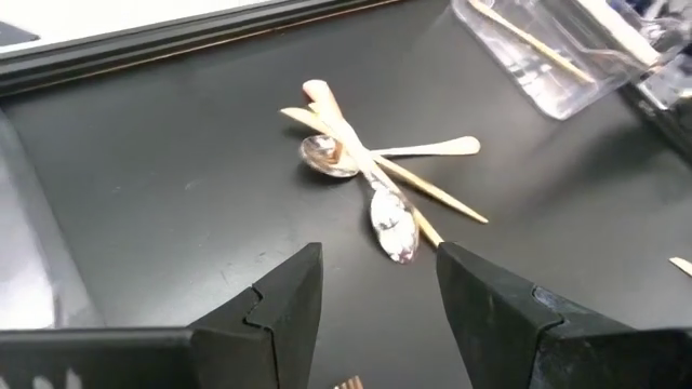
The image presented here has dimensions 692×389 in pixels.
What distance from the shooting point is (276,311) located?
2.50 inches

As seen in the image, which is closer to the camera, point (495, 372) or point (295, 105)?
point (495, 372)

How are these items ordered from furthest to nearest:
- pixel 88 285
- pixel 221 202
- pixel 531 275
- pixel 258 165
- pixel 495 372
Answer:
pixel 531 275
pixel 258 165
pixel 221 202
pixel 88 285
pixel 495 372

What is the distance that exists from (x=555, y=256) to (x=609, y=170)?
0.175 metres

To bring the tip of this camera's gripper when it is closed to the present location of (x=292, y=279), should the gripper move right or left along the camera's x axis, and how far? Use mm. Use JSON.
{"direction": "left", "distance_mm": 23}

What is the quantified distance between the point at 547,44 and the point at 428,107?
26.5 cm

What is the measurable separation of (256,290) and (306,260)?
0.019 m

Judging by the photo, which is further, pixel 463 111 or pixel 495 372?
pixel 463 111

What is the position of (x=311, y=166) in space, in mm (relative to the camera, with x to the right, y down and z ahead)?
(-31, -26, 292)

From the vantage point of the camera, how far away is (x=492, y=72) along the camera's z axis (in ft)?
1.487

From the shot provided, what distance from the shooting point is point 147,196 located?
0.265m

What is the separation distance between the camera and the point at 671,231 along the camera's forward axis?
1.391 feet

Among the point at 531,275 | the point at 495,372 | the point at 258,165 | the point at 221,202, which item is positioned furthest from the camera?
the point at 531,275

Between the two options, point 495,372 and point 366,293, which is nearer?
point 495,372

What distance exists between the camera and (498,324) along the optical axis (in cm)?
7.2

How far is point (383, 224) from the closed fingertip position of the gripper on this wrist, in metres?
0.192

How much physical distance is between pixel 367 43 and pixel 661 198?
0.423 metres

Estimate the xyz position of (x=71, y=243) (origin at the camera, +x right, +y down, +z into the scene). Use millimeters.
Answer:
(-190, 31, 237)

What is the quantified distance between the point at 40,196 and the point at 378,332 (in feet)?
0.864

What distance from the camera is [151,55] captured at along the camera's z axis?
313 mm

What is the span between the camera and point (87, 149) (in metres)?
0.266

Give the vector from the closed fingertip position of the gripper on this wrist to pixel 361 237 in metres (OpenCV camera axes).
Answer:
(0.000, 0.015, 0.192)

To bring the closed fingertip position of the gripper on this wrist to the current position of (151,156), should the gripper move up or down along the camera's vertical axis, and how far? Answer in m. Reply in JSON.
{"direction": "up", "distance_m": 0.052}

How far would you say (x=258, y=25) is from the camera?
0.361 metres

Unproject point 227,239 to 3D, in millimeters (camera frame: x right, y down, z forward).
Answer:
(-93, 32, 268)

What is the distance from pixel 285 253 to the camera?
277 millimetres

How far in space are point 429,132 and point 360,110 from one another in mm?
79
